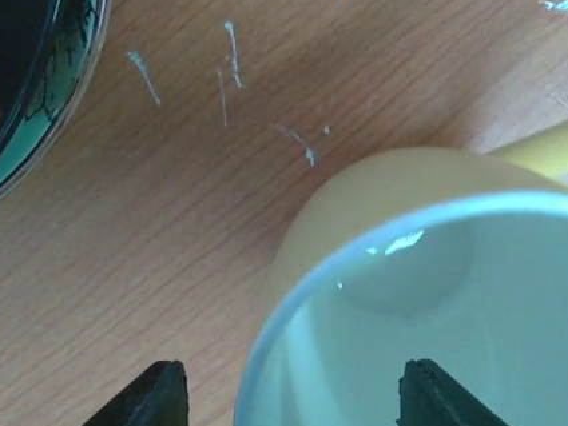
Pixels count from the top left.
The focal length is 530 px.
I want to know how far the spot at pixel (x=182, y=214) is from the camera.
Depth: 7.1 in.
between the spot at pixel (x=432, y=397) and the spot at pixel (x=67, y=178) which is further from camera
It's the spot at pixel (x=67, y=178).
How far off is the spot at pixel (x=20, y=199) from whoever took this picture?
Depth: 7.2 in.
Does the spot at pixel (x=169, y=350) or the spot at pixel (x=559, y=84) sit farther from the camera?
It would be the spot at pixel (x=169, y=350).
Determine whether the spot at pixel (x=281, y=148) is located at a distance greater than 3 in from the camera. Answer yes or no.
Yes
